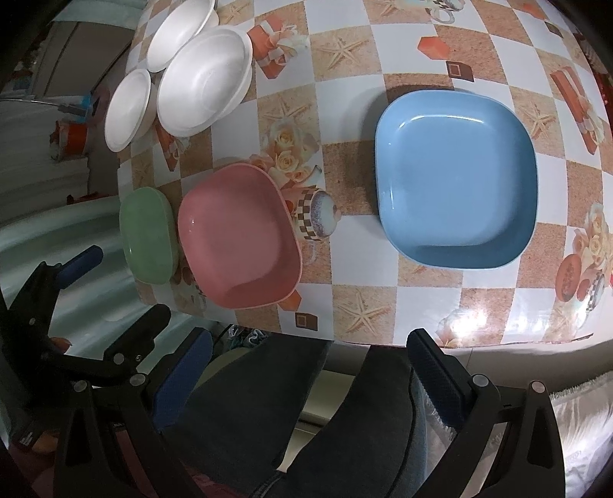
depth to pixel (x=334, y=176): 0.224 m
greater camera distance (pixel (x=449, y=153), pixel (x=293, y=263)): pixel (x=293, y=263)
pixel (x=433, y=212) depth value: 0.200 m
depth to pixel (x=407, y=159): 0.192 m
